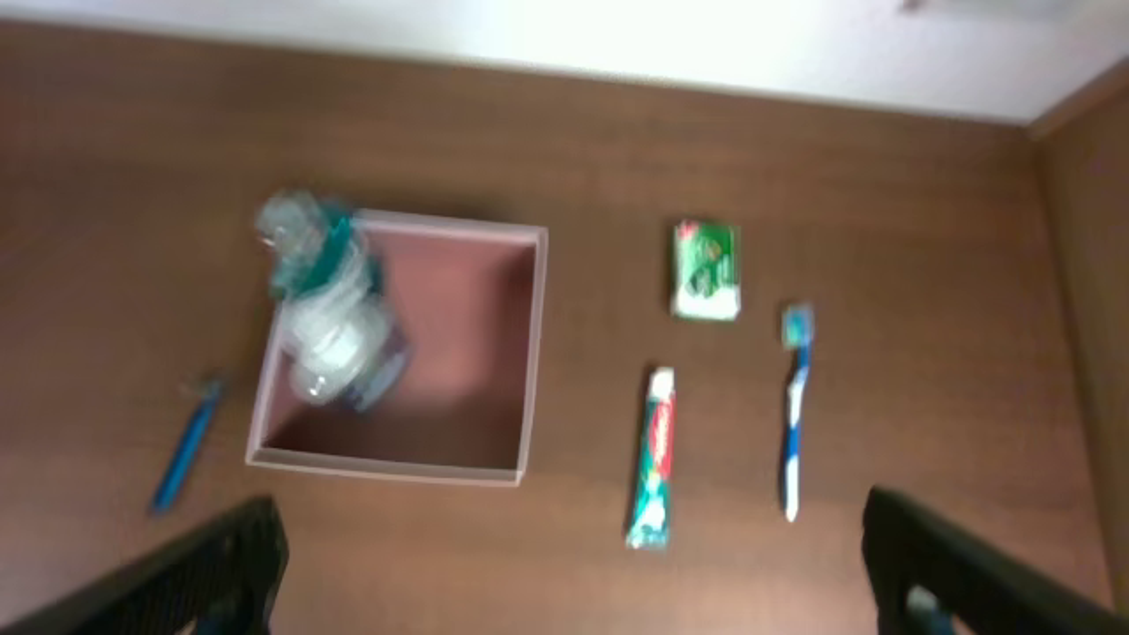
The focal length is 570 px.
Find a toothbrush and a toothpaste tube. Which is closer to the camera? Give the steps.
Toothbrush: pixel (798, 332), depth ≈ 53.6 cm
Toothpaste tube: pixel (648, 535), depth ≈ 48.2 cm
Comparison: 48.2 < 53.6
Closer to the camera: toothpaste tube
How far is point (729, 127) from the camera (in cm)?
61.2
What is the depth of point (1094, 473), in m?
0.528
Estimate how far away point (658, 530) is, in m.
0.482
